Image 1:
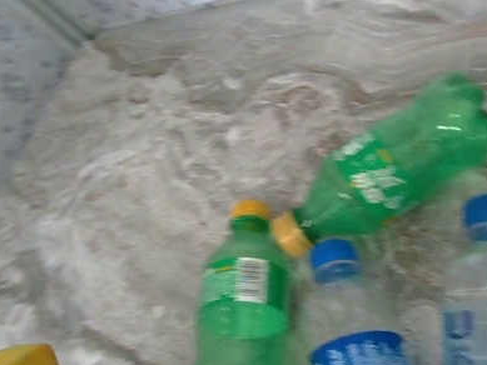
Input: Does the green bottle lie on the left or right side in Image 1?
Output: right
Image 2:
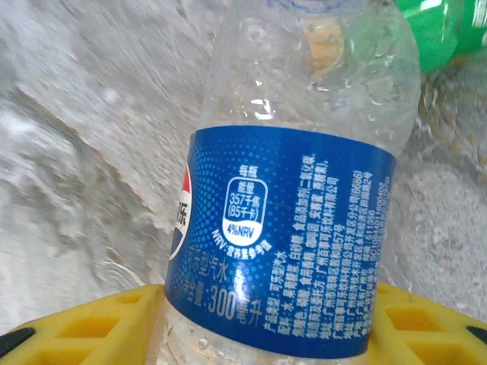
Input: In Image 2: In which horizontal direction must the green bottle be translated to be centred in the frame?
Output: left
